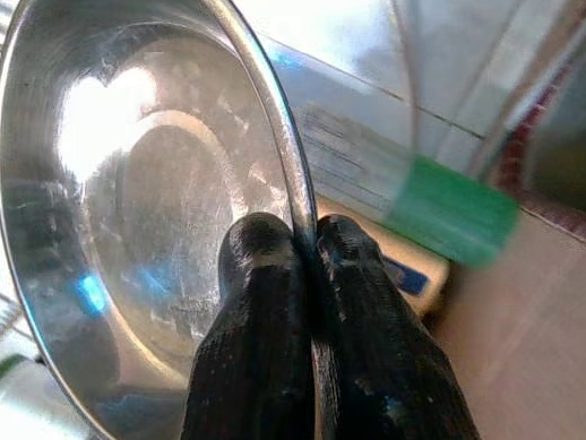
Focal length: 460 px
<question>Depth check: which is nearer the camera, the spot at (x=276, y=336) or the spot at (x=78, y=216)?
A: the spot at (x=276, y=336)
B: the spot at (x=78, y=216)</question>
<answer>A: the spot at (x=276, y=336)</answer>
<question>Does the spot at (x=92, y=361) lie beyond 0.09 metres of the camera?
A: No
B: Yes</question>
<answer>B: Yes</answer>
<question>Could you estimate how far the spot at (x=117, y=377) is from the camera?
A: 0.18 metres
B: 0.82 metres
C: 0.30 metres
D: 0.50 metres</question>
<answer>A: 0.18 metres</answer>
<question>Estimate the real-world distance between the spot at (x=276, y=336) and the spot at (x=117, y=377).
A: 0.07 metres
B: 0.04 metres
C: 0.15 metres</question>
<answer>C: 0.15 metres</answer>
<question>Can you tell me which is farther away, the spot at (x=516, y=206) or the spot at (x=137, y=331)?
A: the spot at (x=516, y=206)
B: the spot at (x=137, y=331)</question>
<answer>A: the spot at (x=516, y=206)</answer>
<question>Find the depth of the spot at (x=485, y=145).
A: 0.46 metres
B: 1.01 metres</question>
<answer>A: 0.46 metres</answer>
